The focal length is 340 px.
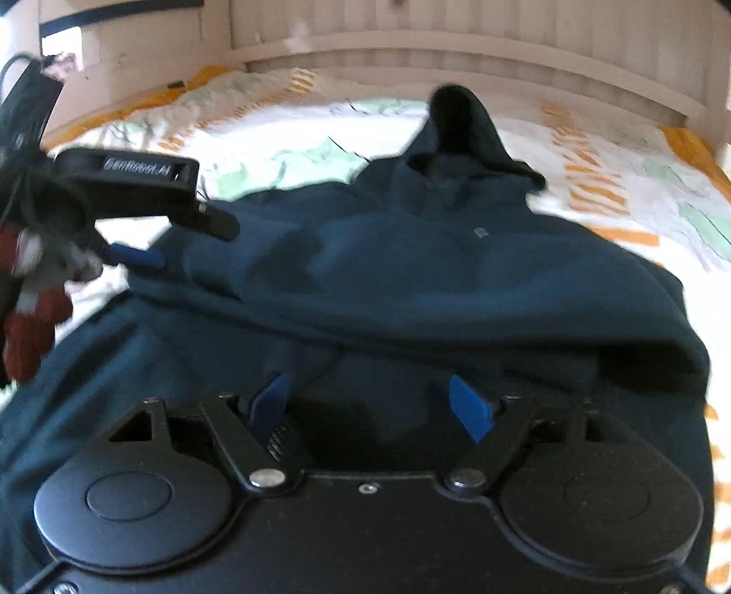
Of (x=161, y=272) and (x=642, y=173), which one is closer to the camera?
(x=161, y=272)

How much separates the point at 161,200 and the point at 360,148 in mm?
419

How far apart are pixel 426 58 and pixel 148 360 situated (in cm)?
116.1

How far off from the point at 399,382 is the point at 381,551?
0.12m

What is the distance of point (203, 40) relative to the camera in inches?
37.44

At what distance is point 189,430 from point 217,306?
138 mm

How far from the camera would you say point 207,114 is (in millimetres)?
759

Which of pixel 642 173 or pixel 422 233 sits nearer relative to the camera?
pixel 422 233

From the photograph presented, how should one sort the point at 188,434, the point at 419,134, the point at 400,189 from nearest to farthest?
the point at 188,434, the point at 400,189, the point at 419,134

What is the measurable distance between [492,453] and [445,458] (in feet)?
0.24

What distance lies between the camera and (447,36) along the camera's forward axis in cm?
82.1

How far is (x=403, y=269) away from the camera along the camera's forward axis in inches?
7.67

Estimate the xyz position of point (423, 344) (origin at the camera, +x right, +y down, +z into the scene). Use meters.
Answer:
(0.025, 0.021, 0.157)

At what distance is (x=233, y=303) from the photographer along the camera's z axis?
0.655 ft

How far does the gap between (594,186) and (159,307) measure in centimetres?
50.8

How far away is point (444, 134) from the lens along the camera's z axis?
37.4 cm

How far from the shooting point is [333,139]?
526 millimetres

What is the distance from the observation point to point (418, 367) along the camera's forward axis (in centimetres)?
16.7

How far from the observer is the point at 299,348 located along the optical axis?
0.18 meters

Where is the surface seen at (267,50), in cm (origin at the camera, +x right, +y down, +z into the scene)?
(-39.9, -97.7, 103.1)

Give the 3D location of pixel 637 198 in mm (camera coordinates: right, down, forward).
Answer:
(372, -139, 351)

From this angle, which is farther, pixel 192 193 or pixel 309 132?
pixel 309 132

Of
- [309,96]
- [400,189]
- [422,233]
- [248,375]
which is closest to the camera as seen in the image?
[248,375]
